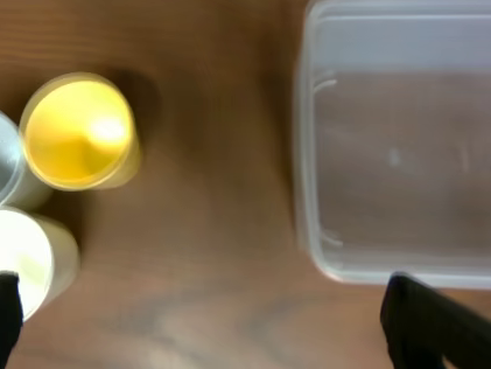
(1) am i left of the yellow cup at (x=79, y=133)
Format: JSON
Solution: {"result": false}
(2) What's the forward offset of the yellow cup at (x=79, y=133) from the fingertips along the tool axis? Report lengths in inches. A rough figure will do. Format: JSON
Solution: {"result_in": 9}
